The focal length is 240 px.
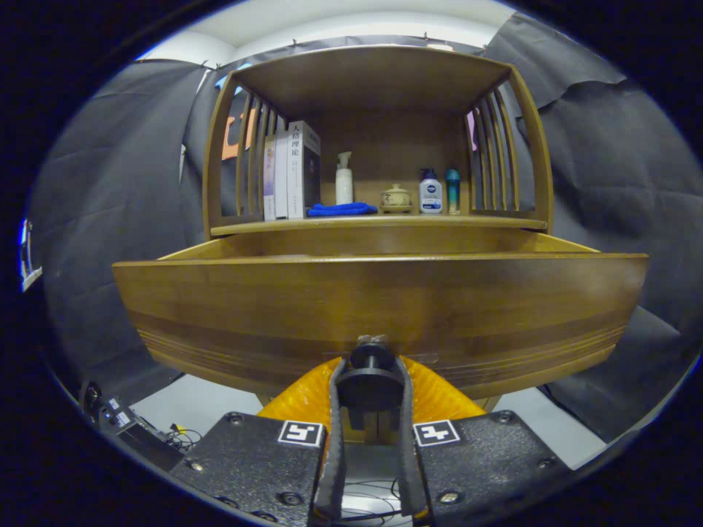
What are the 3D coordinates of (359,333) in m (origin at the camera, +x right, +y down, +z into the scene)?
(0.004, 0.047, 0.134)

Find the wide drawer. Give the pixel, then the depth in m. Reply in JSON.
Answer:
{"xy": [250, 307], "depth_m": 0.140}

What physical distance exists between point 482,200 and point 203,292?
0.60 meters

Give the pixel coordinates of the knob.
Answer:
(371,356)

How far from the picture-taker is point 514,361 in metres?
0.13

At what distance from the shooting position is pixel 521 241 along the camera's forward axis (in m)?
0.28

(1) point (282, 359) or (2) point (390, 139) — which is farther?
(2) point (390, 139)

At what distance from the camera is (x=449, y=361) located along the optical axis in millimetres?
132

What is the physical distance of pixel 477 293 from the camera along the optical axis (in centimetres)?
11.9

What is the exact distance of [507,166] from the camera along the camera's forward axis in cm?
36.9

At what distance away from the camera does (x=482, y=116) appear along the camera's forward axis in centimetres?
38.7

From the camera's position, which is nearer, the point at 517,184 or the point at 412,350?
the point at 412,350

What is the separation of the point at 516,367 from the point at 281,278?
0.593ft

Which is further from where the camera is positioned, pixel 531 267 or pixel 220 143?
pixel 220 143

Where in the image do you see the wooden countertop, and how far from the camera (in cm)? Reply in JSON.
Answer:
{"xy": [521, 222], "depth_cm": 26.9}

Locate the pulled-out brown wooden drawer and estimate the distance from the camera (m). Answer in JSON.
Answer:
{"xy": [376, 307], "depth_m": 0.129}

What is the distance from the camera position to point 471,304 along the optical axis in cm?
12.1

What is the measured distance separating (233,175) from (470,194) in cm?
97.4

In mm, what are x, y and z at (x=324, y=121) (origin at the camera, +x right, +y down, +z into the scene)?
(-95, -488, 579)

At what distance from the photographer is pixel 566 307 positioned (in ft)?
0.37
